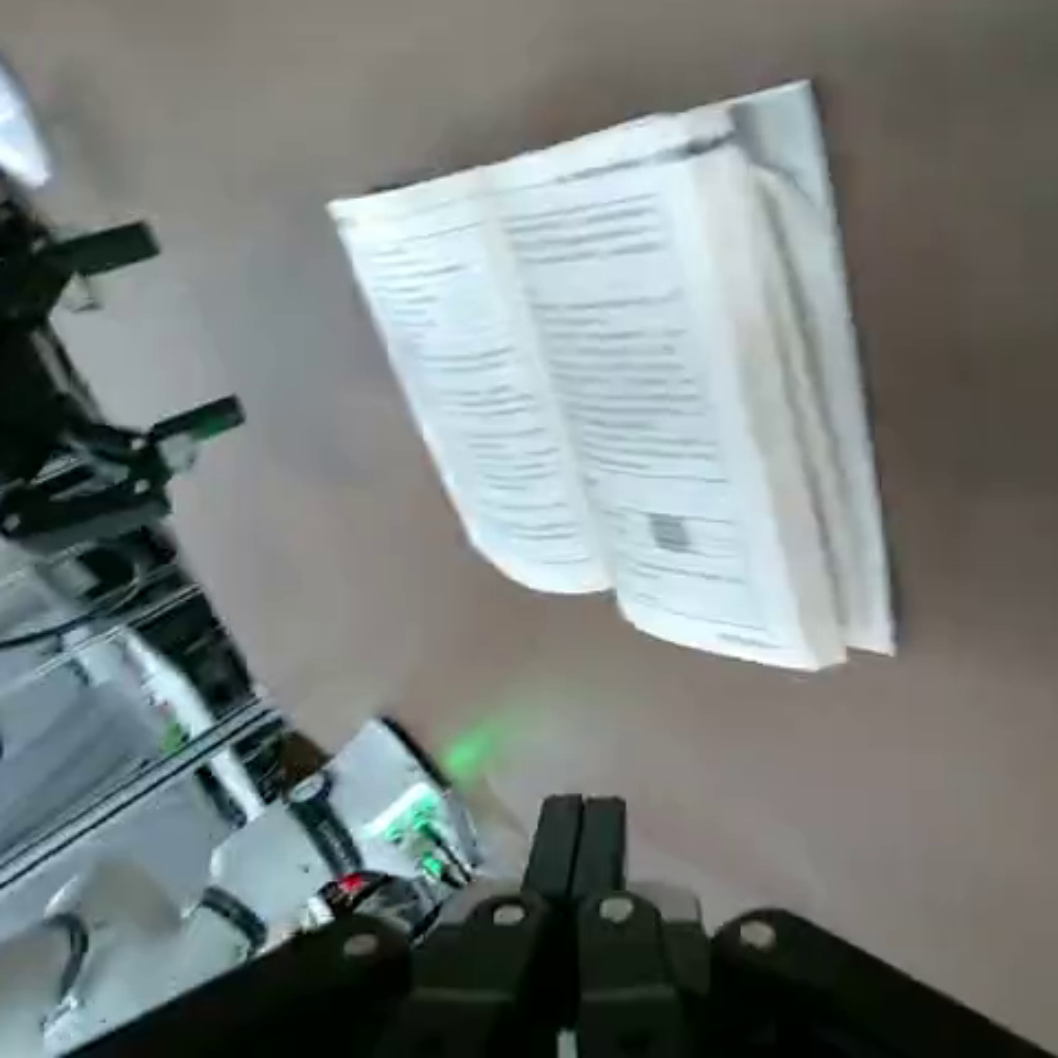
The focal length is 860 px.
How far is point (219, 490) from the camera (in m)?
1.090
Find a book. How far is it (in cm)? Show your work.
Location: (613, 309)
Edge pixels: (569, 141), (682, 644)
Span in the image = sqrt((682 - 569)^2 + (644 - 141)^2) = 516 px
Real span: about 24.0 cm
Depth = focal length * real span / span in the image = 860 * 24.0 / 516 = 40.0 cm
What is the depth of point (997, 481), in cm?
31.5
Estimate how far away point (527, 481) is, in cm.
48.2
